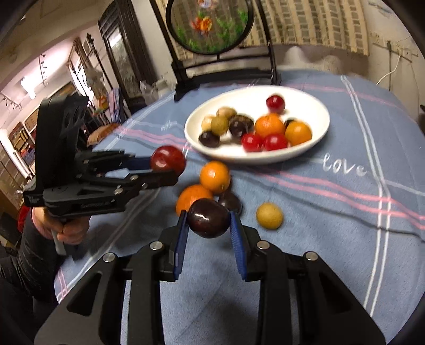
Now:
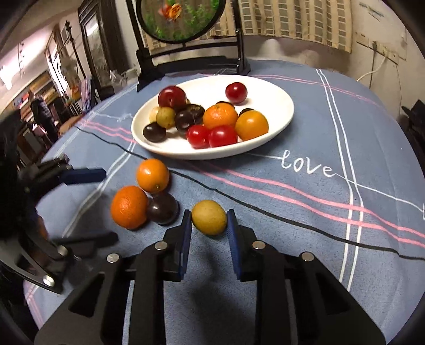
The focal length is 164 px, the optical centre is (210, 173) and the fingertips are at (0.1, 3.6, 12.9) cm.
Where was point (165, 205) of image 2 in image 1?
[231, 201]
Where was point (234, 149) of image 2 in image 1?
[287, 153]
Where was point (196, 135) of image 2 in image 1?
[251, 142]
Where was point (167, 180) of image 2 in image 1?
[229, 181]
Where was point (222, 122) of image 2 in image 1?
[273, 130]
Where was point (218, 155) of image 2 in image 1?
[273, 159]
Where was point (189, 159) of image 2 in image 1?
[246, 163]
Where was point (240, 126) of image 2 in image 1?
[289, 133]
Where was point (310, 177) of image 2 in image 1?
[347, 176]
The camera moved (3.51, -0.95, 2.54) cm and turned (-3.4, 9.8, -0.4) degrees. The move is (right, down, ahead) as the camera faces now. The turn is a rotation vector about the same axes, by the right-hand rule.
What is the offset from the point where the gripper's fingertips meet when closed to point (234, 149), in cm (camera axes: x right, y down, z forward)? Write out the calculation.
Same point in image 1: (287, 153)
Lens distortion: too large to triangulate
Depth ≈ 15.3 cm
Right of the camera = (x - centre x) · depth / focal length = (234 - 210) · 15.3 / 164 = 2.2 cm
Down from the camera = (y - centre y) · depth / focal length = (149 - 173) · 15.3 / 164 = -2.2 cm
From the fingertips = (right, down, depth) - fingertips = (2.2, -2.2, 15.3) - (0.1, 3.6, 12.9) = (2.1, -5.8, 2.4) cm
Between the fingers? no
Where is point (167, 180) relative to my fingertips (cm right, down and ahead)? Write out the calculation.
Same point in image 1: (229, 181)
Lens distortion: small
Without the rotation = (229, 181) rotated by (3.4, -9.8, 0.4) degrees = (201, 171)
Disparity in x = 201 - 167 = 34 px
Pixels from centre = 201 - 210 = -9 px
Depth = (focal length · move right - pixels from centre · move ahead) / disparity = (164 · 3.51 - (-9) · 2.54) / 34 = (575.64 - (-22.86)) / 34 = 598.5 / 34 = 17.6 cm
Right of the camera ≈ -4.8 cm
Down from the camera ≈ 0.8 cm
From the fingertips = (right, down, depth) - fingertips = (-4.8, 0.8, 17.6) - (0.1, 3.6, 12.9) = (-4.9, -2.8, 4.7) cm
Between the fingers? no
